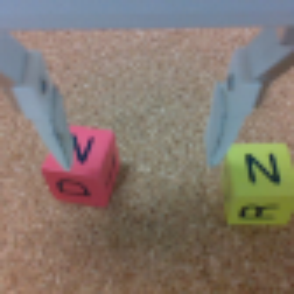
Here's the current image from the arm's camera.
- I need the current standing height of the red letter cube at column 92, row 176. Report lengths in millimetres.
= 38
